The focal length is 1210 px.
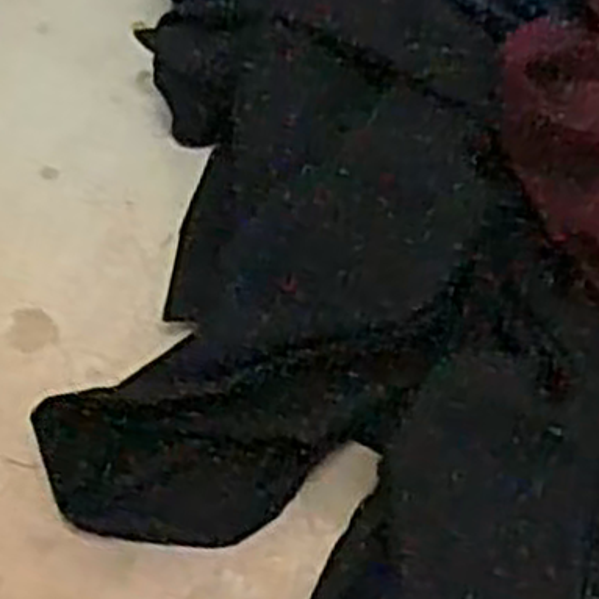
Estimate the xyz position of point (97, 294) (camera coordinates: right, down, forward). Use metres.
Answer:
(-0.090, -0.002, 0.532)

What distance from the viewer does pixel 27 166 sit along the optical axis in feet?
1.96

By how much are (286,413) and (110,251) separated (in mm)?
135

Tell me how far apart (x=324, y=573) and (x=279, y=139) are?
20.7 centimetres

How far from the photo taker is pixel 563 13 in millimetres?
519

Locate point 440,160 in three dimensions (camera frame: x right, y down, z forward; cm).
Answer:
(5.7, -5.7, 50.8)

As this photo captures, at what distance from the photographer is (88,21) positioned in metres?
0.69

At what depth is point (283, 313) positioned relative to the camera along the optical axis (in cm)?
48.5

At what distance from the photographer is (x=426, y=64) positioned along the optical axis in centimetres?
53.0

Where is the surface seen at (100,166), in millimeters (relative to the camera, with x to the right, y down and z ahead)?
(-99, -66, 595)

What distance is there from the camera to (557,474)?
435 millimetres

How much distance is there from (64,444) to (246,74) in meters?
0.22

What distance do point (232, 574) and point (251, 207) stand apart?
16.9 cm

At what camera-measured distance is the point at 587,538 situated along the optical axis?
0.42m

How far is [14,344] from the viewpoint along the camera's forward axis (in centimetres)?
51.3

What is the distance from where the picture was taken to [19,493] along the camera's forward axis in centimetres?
46.0

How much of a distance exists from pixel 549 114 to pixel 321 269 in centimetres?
11.1
